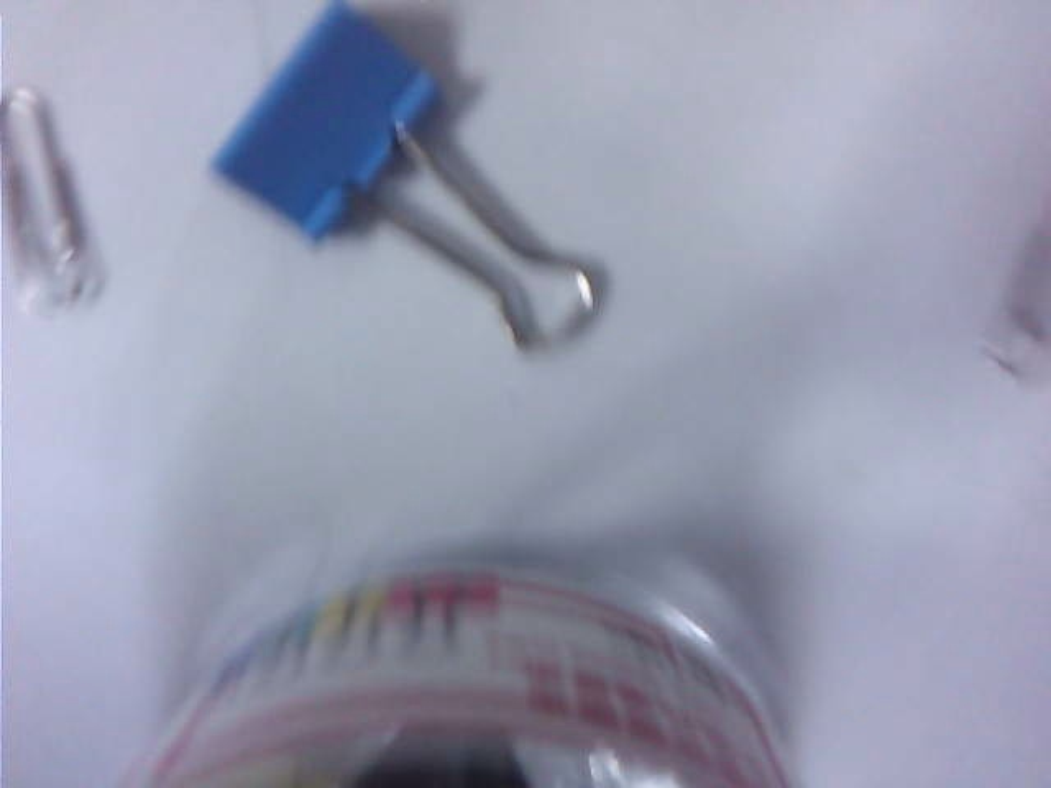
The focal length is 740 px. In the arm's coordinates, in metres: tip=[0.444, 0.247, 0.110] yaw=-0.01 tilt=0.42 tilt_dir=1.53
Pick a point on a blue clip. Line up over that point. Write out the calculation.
Blue clip: at (330, 119)
Spot straight below the gripper: (475, 625)
Offset right in the picture ≈ -0.017 m
Offset up in the picture ≈ 0.070 m
Picture right, in the arm's axes = (cos(yaw), sin(yaw)) = (cos(-0.01), sin(-0.01)) = (1.000, -0.010)
Picture up, in the arm's axes = (-sin(yaw), cos(yaw)) = (0.010, 1.000)
Move = offset right × picture right + offset up × picture up = -0.017 × (1.000, -0.010) + 0.070 × (0.010, 1.000) = (-0.016, 0.070) m
New position = tip + move = (0.444, 0.247) + (-0.016, 0.070) = (0.428, 0.317) m
Length of the move = √((-0.016)² + 0.070²) = 0.072 m
Already lined up (within 0.02 m)? 0.072 ≥ 0.02, so no
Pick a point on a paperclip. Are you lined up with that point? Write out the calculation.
Paperclip: at (46, 207)
Spot straight below the gripper: (475, 625)
Offset right in the picture ≈ -0.057 m
Offset up in the picture ≈ 0.059 m
Picture right, in the arm's axes = (cos(yaw), sin(yaw)) = (cos(-0.01), sin(-0.01)) = (1.000, -0.010)
Picture up, in the arm's axes = (-sin(yaw), cos(yaw)) = (0.010, 1.000)
Move = offset right × picture right + offset up × picture up = -0.057 × (1.000, -0.010) + 0.059 × (0.010, 1.000) = (-0.056, 0.060) m
New position = tip + move = (0.444, 0.247) + (-0.056, 0.060) = (0.388, 0.307) m
Length of the move = √((-0.056)² + 0.060²) = 0.082 m
Lined up (within 0.02 m)? 0.082 ≥ 0.02, so no
